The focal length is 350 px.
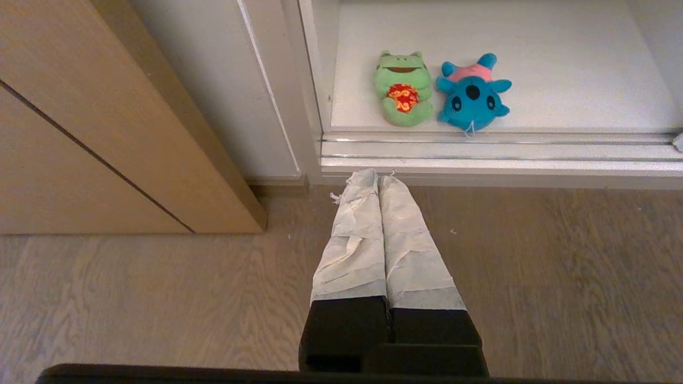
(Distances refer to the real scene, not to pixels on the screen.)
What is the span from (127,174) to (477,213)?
0.687 meters

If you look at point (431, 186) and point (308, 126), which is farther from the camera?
point (431, 186)

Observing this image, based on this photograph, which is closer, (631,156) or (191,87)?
(191,87)

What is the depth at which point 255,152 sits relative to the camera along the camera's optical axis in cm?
67.9

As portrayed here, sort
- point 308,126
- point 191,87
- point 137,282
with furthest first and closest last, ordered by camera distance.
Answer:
point 137,282, point 308,126, point 191,87

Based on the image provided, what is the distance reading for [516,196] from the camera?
0.794 metres

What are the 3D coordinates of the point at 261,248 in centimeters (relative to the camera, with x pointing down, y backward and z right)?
(11.7, -77.3, -18.0)

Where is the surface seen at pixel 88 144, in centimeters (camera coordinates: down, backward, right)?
(-6.7, -44.5, -33.0)

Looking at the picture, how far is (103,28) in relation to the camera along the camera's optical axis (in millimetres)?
288

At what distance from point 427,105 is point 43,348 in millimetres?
960

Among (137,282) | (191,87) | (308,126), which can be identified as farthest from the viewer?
(137,282)

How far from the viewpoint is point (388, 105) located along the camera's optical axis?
2.441ft

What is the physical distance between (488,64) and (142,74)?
69.7cm

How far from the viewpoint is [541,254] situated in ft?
2.399

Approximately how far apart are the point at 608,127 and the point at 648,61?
234mm

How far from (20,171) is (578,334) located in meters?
0.997

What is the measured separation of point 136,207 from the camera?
63.0cm

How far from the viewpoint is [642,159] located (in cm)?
74.6

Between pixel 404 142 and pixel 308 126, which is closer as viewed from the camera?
pixel 308 126

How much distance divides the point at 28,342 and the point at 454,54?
1.166 metres

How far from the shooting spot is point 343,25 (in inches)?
37.07

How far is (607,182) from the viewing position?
2.544 ft

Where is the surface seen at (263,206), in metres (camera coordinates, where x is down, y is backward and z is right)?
(0.024, -0.814, -0.185)
